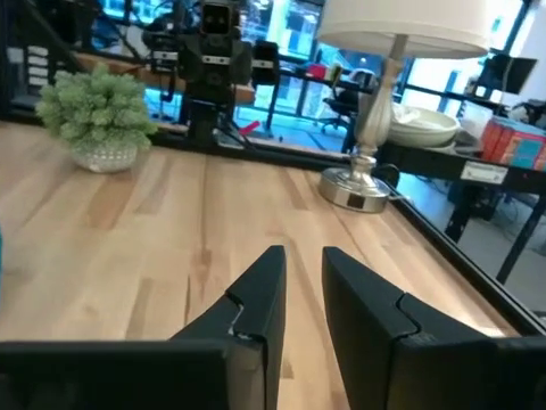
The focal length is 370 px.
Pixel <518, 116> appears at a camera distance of 3.35 meters.
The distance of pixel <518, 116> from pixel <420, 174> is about 2.74 meters.
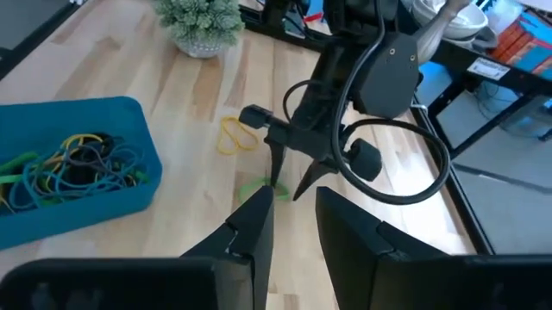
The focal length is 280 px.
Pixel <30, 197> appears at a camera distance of 0.27 meters.
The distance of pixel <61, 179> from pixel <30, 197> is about 0.03 meters.
